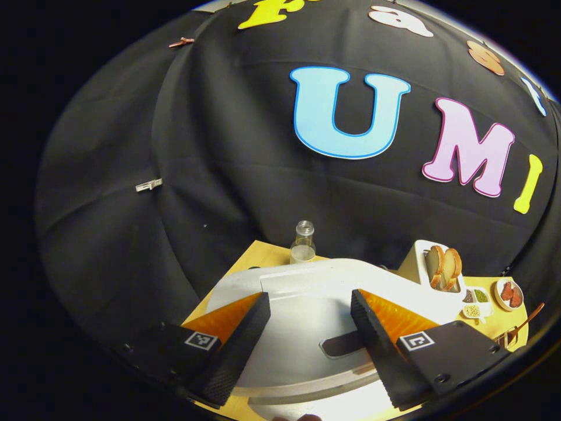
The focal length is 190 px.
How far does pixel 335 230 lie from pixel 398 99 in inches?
19.04

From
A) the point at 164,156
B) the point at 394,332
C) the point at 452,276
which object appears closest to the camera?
the point at 394,332

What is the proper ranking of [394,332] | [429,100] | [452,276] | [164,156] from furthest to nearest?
[164,156] > [429,100] > [452,276] > [394,332]

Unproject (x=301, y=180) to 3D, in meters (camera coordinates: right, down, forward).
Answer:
(0.060, -0.096, 0.525)

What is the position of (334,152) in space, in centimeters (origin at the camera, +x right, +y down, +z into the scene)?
(13.8, -17.6, 45.6)

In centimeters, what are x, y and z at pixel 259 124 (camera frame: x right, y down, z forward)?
(-6.9, -27.8, 48.1)

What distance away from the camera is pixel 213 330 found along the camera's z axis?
0.283 ft

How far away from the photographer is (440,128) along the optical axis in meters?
0.319

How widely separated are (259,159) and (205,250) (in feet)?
1.626

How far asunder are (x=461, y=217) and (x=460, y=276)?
289 millimetres

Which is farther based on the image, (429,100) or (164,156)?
(164,156)

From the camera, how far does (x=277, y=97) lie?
431mm

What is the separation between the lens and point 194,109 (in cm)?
49.6

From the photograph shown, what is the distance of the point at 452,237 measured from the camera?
431mm

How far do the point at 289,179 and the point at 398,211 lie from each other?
344mm

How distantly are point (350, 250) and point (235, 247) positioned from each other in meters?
0.442

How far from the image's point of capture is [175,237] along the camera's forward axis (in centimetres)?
68.8

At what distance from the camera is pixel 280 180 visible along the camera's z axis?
54.2 cm

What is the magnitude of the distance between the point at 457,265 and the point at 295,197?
0.475 metres

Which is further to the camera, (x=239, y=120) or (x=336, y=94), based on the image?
(x=239, y=120)

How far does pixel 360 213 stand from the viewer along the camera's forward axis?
0.514m

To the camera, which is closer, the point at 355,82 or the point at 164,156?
the point at 355,82

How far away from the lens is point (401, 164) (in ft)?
1.329
